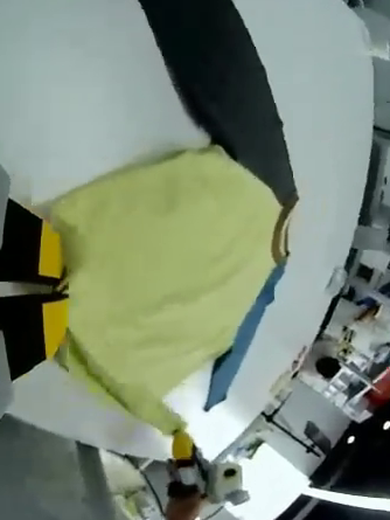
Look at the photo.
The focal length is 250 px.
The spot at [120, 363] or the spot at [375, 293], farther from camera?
the spot at [375, 293]
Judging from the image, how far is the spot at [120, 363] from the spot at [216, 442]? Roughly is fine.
116 centimetres
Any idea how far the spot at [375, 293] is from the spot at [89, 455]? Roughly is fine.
274 centimetres
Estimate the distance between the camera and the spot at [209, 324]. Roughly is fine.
36 centimetres
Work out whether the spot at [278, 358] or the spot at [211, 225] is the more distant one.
the spot at [278, 358]
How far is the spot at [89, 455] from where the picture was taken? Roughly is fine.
29 centimetres
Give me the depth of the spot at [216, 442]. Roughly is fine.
105 centimetres
